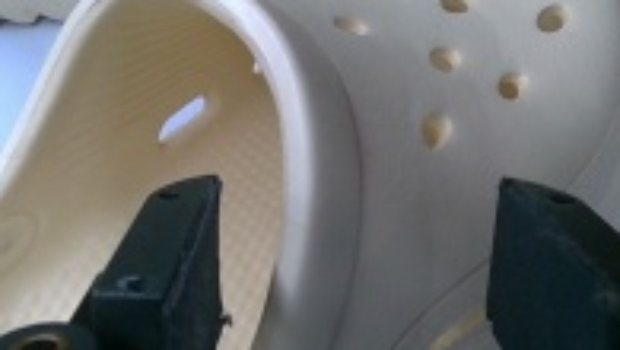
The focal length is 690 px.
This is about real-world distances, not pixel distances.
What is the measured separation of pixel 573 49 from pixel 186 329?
117 mm

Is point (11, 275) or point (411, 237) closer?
point (411, 237)

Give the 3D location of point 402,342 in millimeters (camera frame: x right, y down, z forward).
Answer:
(14, 26, 109)

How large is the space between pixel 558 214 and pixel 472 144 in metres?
0.042

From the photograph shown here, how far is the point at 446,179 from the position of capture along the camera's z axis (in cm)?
12.1

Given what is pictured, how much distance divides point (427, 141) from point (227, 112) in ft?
0.224

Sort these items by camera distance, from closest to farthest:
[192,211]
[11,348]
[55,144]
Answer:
[11,348] < [192,211] < [55,144]

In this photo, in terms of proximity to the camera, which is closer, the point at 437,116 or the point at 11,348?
the point at 11,348

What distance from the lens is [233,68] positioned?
16.9cm

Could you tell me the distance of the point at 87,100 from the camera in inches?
6.00

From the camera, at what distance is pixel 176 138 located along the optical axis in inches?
6.87

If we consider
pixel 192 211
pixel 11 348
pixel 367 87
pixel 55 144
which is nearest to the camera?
pixel 11 348

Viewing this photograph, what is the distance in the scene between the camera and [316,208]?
8.7cm

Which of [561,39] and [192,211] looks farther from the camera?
[561,39]

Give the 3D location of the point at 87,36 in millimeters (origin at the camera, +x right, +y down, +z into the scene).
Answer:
(-47, -29, 143)

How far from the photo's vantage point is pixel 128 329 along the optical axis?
2.78 inches

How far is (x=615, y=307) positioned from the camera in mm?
70

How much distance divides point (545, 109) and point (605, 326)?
0.262ft

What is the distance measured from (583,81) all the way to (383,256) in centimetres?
7.7

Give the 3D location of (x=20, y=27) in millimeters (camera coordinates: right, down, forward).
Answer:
(-112, -57, 262)

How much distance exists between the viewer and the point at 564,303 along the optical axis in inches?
3.13

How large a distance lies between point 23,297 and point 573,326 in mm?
131

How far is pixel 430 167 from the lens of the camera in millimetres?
118
